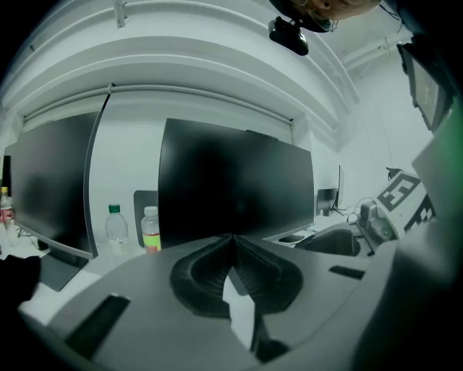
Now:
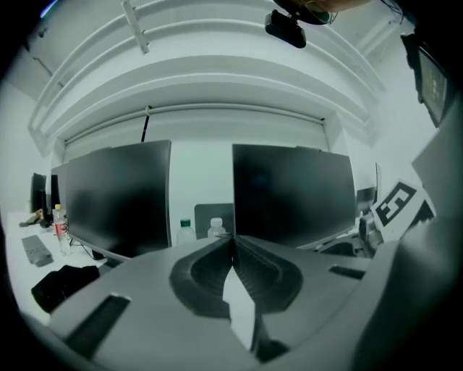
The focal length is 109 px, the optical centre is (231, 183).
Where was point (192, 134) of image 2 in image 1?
[151, 116]
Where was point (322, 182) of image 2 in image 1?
[274, 172]
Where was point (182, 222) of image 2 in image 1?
[111, 207]
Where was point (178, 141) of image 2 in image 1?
[134, 123]
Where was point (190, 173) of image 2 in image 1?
[142, 159]
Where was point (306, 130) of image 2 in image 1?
[273, 127]
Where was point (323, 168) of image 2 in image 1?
[277, 158]
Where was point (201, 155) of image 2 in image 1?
[156, 140]
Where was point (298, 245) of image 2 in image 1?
hidden
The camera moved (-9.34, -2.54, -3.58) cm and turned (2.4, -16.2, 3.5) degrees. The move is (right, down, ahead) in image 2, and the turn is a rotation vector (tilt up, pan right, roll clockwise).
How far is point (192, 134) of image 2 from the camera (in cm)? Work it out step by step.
Same point in image 1: (151, 116)
Lens distortion: too large to triangulate
Depth by eye ≈ 74.8 cm
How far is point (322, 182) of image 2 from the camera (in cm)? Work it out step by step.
Same point in image 1: (274, 172)
Lens distortion: too large to triangulate
Depth by eye ≈ 29.9 cm
